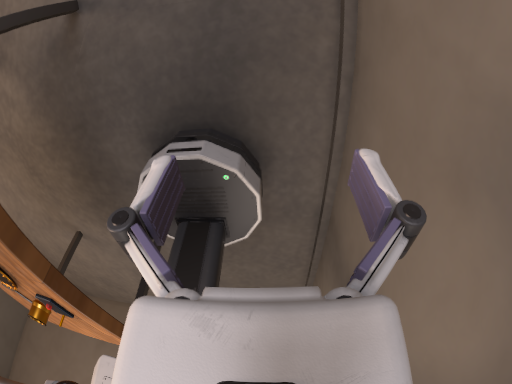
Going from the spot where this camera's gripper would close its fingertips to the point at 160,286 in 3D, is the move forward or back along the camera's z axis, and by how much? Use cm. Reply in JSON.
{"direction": "back", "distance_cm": 5.7}

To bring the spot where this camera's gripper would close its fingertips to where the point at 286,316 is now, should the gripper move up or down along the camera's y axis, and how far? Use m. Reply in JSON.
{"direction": "down", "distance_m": 0.041}

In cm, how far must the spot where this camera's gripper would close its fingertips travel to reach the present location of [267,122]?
94.8

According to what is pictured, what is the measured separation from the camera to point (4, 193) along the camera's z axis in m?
1.42

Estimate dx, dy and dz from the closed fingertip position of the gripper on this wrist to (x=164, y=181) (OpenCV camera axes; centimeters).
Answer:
(-5.0, 0.8, -1.9)

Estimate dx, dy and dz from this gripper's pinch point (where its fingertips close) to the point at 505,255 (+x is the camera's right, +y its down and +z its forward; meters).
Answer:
(0.340, 0.101, 0.076)

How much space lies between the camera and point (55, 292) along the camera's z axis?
1.964ft

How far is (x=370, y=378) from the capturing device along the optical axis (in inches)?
1.49

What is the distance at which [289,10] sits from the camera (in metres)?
0.72

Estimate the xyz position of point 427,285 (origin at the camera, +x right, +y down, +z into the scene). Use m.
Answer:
(0.361, 0.197, 0.411)

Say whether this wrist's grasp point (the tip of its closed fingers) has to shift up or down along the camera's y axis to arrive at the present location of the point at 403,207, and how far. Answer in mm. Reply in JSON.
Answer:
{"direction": "down", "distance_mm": 20}

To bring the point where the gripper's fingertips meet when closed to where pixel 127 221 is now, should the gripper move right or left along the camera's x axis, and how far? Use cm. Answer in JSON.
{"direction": "left", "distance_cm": 5.8}

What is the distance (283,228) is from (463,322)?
1.25m

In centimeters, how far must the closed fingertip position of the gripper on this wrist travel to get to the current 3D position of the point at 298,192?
119.0

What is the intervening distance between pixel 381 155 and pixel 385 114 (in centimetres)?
12.2

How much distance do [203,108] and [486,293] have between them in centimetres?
107.8

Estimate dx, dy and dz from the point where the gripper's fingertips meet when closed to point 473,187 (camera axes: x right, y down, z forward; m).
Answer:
(0.343, 0.006, 0.155)

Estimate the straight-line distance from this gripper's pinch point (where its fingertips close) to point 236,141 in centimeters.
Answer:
93.2

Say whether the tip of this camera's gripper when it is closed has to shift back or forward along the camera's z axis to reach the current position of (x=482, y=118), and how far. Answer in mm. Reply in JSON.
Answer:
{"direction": "forward", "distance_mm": 118}

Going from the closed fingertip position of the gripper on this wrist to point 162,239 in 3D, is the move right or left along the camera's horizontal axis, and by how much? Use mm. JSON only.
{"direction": "left", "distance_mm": 50}
